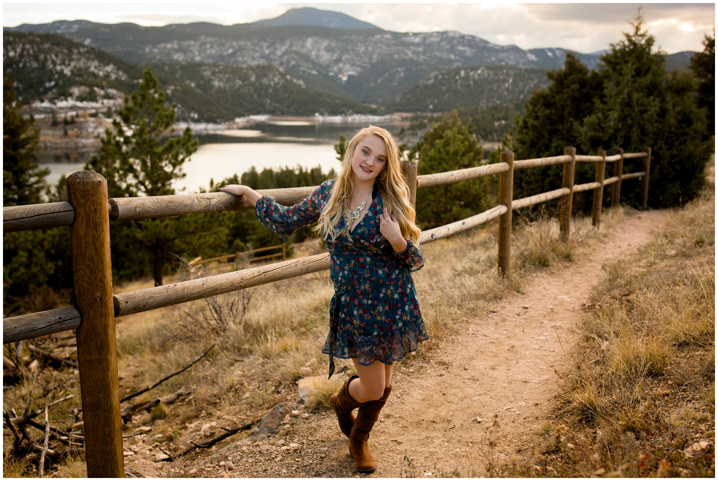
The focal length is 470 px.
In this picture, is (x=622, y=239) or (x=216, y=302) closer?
(x=216, y=302)

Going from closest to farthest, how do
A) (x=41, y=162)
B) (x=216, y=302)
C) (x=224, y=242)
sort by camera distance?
1. (x=216, y=302)
2. (x=224, y=242)
3. (x=41, y=162)

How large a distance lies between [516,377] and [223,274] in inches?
80.3

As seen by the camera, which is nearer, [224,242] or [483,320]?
[483,320]

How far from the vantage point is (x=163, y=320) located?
770 centimetres

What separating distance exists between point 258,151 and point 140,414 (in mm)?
75399

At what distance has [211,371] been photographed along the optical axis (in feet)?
13.9

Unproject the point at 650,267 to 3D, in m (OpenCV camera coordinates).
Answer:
(2.83, 0.26, 4.57)

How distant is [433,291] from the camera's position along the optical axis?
16.1 feet

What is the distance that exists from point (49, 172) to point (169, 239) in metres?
6.08

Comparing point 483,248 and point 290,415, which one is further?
point 483,248

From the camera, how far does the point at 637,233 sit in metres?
7.39

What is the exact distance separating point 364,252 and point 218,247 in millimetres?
21539

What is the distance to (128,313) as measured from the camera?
2115 millimetres

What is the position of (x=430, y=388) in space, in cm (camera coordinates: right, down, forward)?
(48, 99, 315)

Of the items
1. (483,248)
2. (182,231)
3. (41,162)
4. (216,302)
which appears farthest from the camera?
(41,162)

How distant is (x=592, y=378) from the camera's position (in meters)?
2.61

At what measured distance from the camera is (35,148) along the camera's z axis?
17.4 m

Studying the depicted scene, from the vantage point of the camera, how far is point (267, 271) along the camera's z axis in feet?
9.09

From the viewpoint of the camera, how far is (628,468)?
1859 mm

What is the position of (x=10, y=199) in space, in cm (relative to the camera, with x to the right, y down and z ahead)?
(-1152, -136, 1558)

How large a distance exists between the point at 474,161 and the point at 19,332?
18.0 metres

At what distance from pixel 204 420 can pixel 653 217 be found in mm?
8578
